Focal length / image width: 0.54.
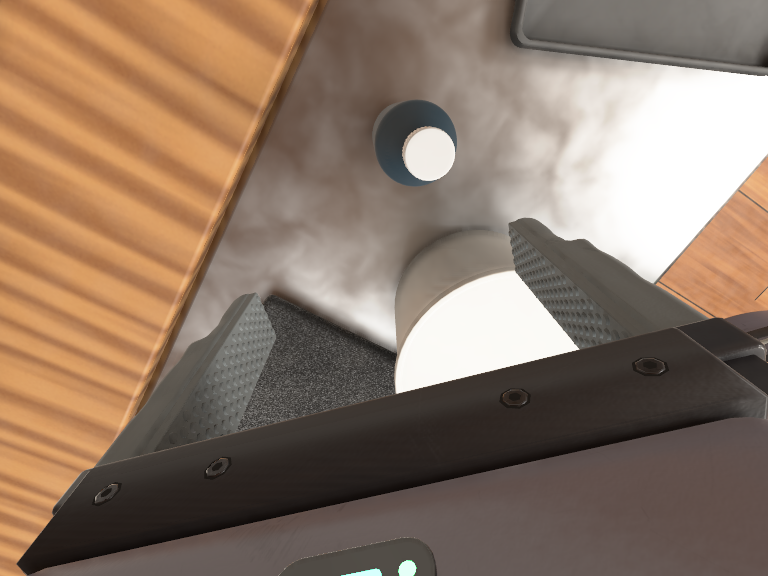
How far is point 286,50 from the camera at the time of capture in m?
0.428

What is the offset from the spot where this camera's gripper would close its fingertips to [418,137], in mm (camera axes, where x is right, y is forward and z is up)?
(21, 89, 95)

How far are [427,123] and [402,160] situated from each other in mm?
32

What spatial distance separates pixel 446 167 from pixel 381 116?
13.4cm

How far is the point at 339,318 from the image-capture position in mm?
569

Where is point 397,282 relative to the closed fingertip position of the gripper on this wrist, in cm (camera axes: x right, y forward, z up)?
(1.7, 36.6, 0.5)

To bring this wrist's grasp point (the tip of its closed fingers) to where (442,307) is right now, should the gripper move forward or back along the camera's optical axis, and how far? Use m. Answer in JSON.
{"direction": "forward", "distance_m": 0.195}

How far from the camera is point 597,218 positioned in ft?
1.735

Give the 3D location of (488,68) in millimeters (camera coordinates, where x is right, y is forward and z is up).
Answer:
(113, 458, 237)

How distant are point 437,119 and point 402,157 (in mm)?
53

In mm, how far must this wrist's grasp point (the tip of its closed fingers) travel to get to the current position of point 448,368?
243

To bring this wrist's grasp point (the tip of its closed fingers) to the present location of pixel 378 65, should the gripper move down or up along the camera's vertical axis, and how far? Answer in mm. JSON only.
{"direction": "up", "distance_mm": 235}

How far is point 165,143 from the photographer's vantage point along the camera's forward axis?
45.6 cm

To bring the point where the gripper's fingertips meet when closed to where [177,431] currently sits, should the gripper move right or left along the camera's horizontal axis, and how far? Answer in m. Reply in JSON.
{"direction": "left", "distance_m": 0.055}

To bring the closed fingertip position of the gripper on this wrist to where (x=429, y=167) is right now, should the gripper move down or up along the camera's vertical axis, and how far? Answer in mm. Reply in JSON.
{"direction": "up", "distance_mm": 78}

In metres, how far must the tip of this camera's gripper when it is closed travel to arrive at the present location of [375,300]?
0.376

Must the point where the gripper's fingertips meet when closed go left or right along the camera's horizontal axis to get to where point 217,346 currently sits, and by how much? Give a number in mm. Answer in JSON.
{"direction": "left", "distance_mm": 58}

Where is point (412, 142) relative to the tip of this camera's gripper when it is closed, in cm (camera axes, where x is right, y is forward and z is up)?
(1.8, 9.0, 9.2)

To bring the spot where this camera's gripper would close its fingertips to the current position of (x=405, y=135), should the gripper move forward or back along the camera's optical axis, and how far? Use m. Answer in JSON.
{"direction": "forward", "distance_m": 0.124}

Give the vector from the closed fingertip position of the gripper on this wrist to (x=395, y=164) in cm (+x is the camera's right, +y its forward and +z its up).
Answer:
(0.8, 14.6, 9.4)
